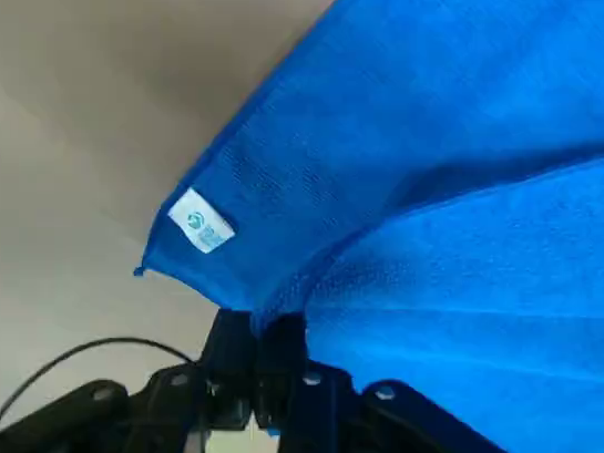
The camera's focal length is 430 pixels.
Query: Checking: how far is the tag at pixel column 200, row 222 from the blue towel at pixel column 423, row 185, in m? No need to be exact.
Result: ~0.12 m.
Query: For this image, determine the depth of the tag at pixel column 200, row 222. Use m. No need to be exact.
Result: ~0.23 m.
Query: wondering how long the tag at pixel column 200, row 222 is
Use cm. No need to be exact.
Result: ~3 cm.
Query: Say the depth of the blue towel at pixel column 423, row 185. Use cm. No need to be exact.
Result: ~21 cm.
